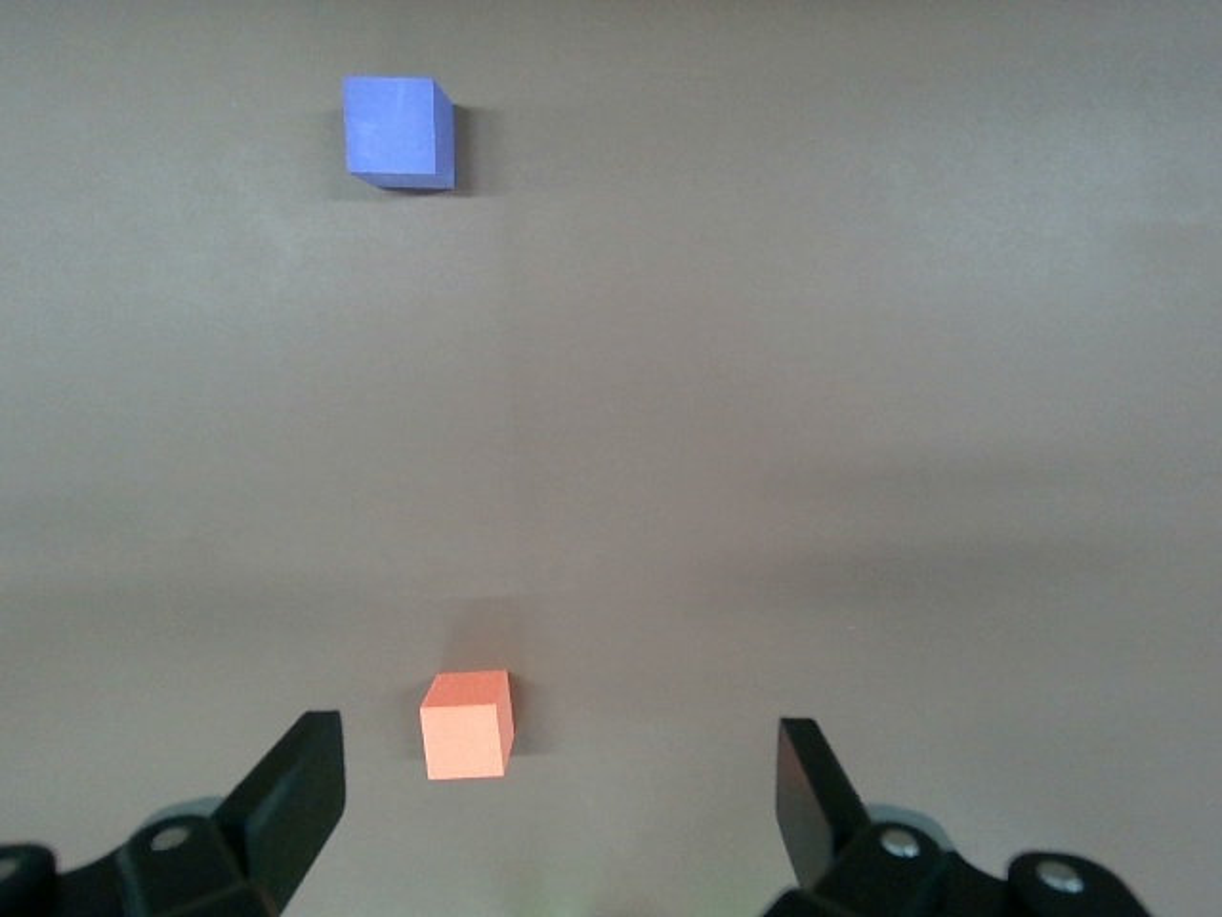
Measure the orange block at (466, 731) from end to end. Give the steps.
Real span ≈ 8.0 cm
Opposite edges: (464, 674), (469, 777)
Apparent span = √((469 - 464)² + (777 - 674)²) = 103 px
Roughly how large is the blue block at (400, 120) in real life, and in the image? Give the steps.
Real span ≈ 7.0 cm
Opposite edges: (400, 77), (400, 188)
Apparent span = 188 - 77 = 111 px
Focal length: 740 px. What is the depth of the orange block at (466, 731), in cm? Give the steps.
Distance = focal length × real span / apparent span = 740 × 8.0 / 103 = 57.5 cm
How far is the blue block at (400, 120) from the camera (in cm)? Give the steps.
Distance = focal length × real span / apparent span = 740 × 7.0 / 111 = 46.7 cm
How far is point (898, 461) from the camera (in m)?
0.60
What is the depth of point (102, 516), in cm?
59.7
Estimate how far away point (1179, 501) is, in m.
0.60
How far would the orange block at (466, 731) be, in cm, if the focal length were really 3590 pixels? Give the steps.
Distance = focal length × real span / apparent span = 3590 × 8.0 / 103 = 278.8 cm
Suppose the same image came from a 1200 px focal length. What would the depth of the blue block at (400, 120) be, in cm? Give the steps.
Distance = focal length × real span / apparent span = 1200 × 7.0 / 111 = 75.7 cm
